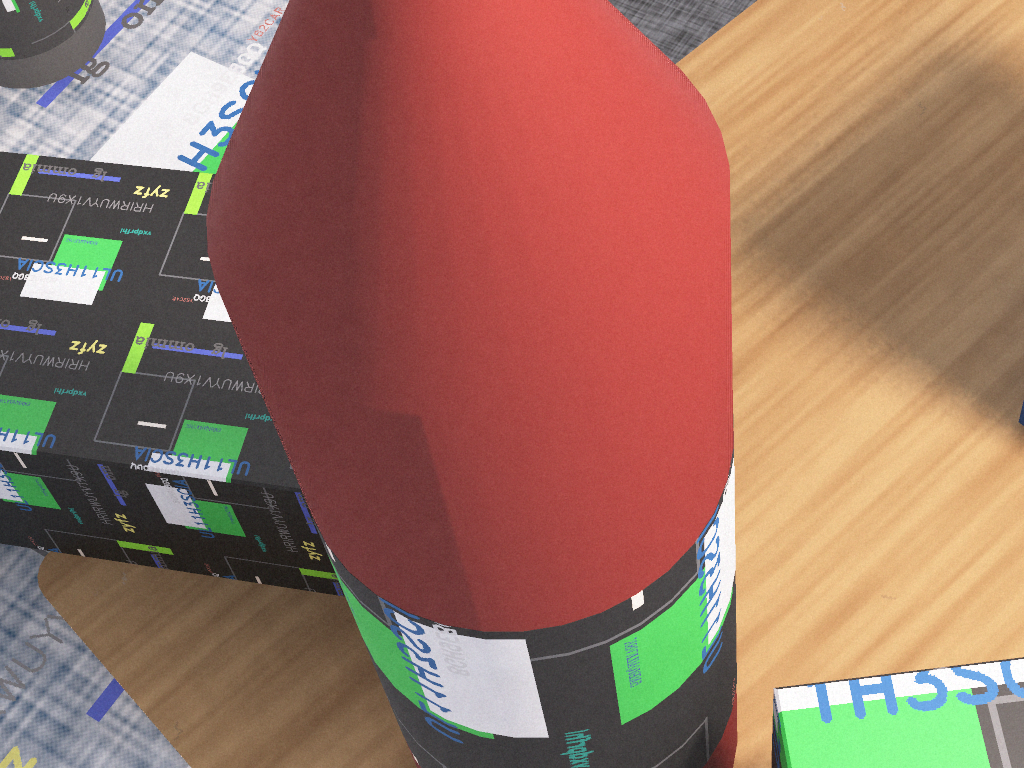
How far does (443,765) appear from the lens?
42.3 cm

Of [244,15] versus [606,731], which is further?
[244,15]

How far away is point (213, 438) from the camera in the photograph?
48.4cm

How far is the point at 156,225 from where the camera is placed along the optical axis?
20.76 inches

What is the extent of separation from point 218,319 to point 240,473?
5.2 centimetres

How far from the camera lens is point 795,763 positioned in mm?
388

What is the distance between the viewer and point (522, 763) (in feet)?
1.309

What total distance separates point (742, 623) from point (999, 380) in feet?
0.365

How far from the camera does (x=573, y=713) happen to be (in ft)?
1.235

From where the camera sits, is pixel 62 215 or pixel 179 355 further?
pixel 62 215

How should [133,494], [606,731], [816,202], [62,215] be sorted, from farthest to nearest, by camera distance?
[816,202] → [62,215] → [133,494] → [606,731]

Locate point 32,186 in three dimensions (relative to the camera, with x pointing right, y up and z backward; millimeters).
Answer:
(-144, 59, -541)

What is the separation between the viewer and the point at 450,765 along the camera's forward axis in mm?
419

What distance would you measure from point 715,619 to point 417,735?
79mm

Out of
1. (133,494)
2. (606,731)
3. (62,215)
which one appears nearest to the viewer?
(606,731)

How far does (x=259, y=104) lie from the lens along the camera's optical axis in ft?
0.908

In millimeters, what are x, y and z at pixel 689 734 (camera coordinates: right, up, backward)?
(41, -81, -418)

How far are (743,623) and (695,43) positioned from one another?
47.43 inches

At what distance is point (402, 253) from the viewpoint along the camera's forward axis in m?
0.265

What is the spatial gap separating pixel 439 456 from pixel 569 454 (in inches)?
0.84

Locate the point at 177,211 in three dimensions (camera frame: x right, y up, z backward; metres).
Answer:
(-0.098, 0.051, -0.529)

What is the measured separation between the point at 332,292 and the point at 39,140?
1.308ft
